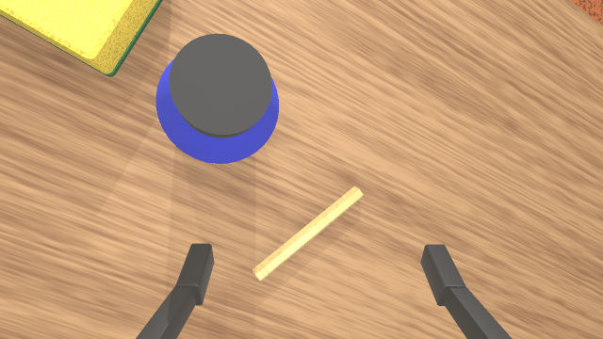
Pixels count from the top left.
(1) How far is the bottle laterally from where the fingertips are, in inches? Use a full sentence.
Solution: Taken left-right from the claw, the bottle is located 1.3 in left.
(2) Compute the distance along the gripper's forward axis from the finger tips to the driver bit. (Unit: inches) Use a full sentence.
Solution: The forward offset of the driver bit from the gripper's fingertips along the tool axis is 1.7 in.
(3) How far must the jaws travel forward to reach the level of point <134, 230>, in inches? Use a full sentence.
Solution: Ignoring sideways offset, point <134, 230> is ahead of the fingertips along the gripper's axis by 1.3 in.
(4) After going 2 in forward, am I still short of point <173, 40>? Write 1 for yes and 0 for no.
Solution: 1
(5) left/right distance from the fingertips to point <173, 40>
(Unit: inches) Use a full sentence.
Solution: In the left-right direction, point <173, 40> is displaced from the claw by 3.2 in left.
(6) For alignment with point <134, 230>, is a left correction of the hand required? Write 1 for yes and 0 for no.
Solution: 1
